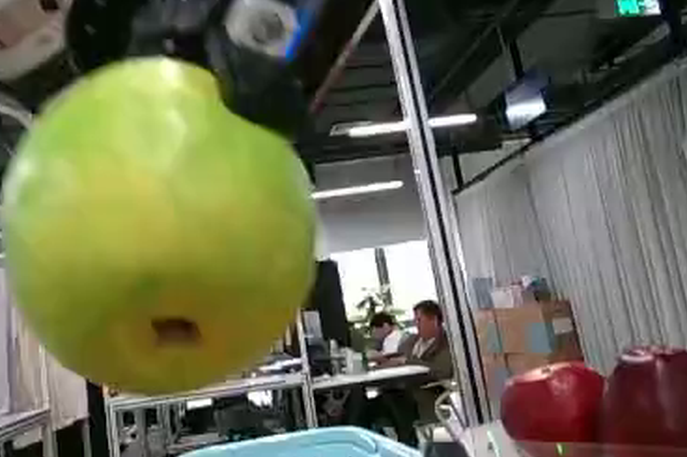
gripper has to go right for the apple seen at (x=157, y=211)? no
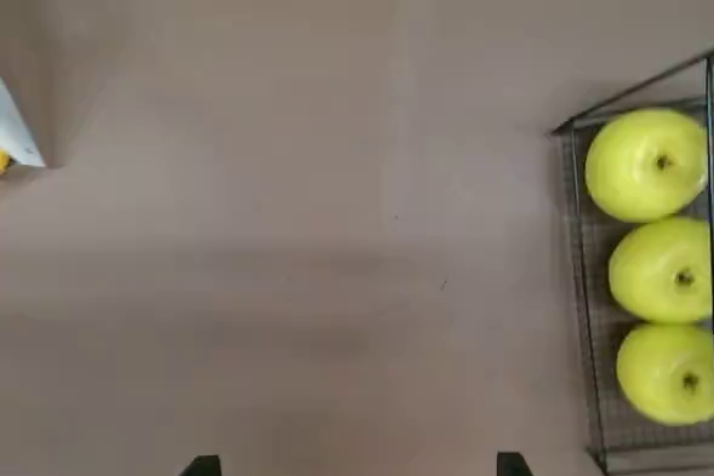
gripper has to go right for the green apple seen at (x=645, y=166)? yes
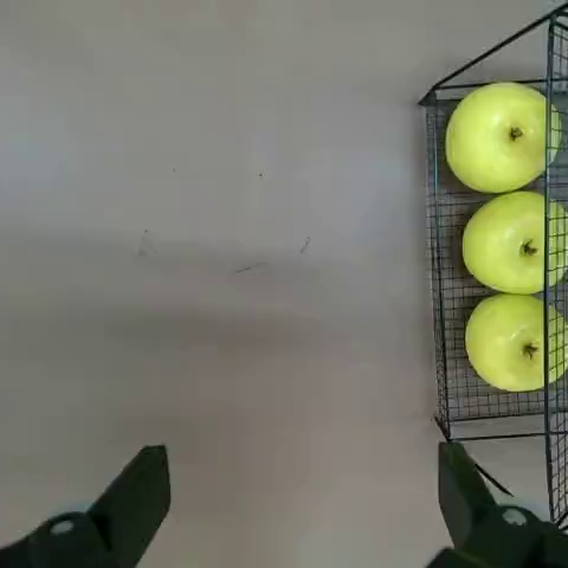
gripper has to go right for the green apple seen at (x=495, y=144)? yes
